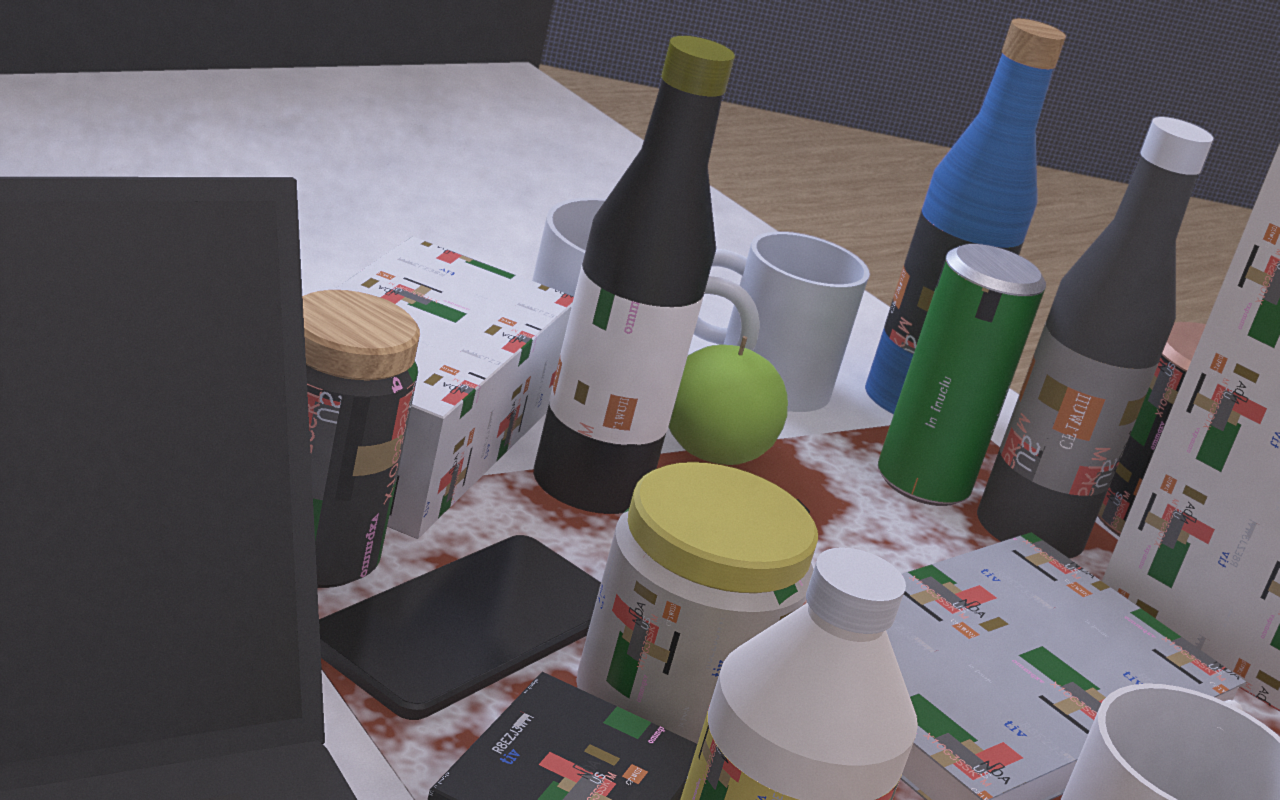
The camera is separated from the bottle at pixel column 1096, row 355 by 38 inches.
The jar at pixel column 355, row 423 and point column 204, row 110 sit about 22 inches from each other.
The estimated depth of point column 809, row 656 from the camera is 25 inches.
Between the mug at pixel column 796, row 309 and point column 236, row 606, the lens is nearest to point column 236, row 606.
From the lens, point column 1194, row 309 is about 123 inches away.
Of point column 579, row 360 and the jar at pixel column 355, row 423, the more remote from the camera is point column 579, row 360.
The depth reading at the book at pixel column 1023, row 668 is 35 inches.
